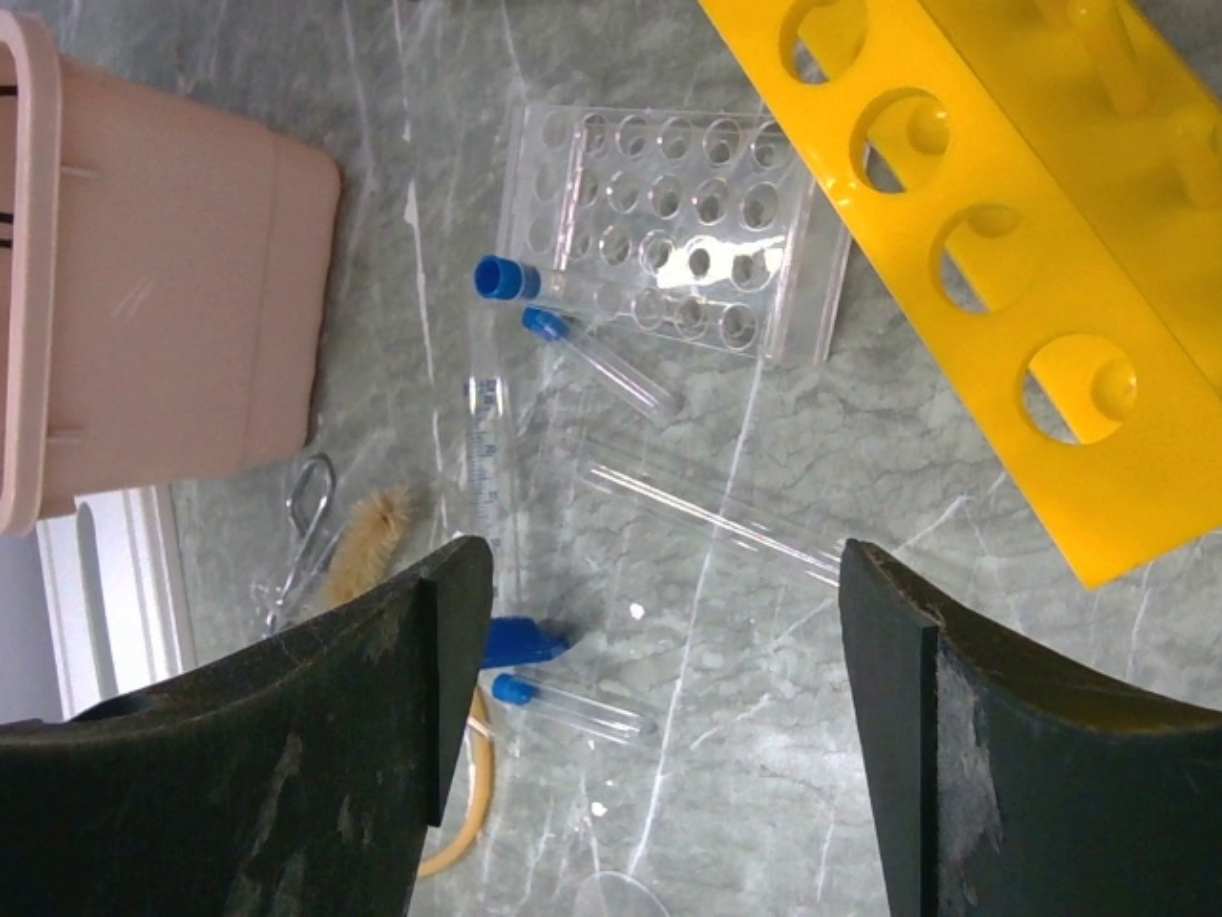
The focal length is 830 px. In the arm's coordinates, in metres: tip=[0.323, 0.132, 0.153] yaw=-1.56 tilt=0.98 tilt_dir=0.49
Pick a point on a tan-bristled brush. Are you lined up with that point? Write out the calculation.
Tan-bristled brush: at (375, 530)
Going straight down, the gripper lands at: (937, 496)
Gap right in the picture ≈ -0.273 m
Gap up in the picture ≈ -0.029 m
Picture right, in the arm's axes = (cos(yaw), sin(yaw)) = (cos(-1.56), sin(-1.56)) = (0.011, -1.000)
Picture up, in the arm's axes = (-sin(yaw), cos(yaw)) = (1.000, 0.011)
Move = gap right · picture right + gap up · picture up = -0.273 · (0.011, -1.000) + (-0.029) · (1.000, 0.011) = (-0.032, 0.273) m
New position = tip + move = (0.323, 0.132) + (-0.032, 0.273) = (0.291, 0.405) m
Length of the move = √((-0.032)² + 0.273²) = 0.275 m
Lined up (within 0.02 m)? 0.275 ≥ 0.02, so no
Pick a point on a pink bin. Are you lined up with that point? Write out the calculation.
Pink bin: at (94, 352)
Going straight down, the gripper lands at: (937, 496)
Gap right in the picture ≈ -0.309 m
Gap up in the picture ≈ 0.053 m
Picture right, in the arm's axes = (cos(yaw), sin(yaw)) = (cos(-1.56), sin(-1.56)) = (0.011, -1.000)
Picture up, in the arm's axes = (-sin(yaw), cos(yaw)) = (1.000, 0.011)
Move = gap right · picture right + gap up · picture up = -0.309 · (0.011, -1.000) + 0.053 · (1.000, 0.011) = (0.050, 0.310) m
New position = tip + move = (0.323, 0.132) + (0.050, 0.310) = (0.373, 0.442) m
Length of the move = √(0.050² + 0.310²) = 0.314 m
Lined up (within 0.02 m)? 0.314 ≥ 0.02, so no
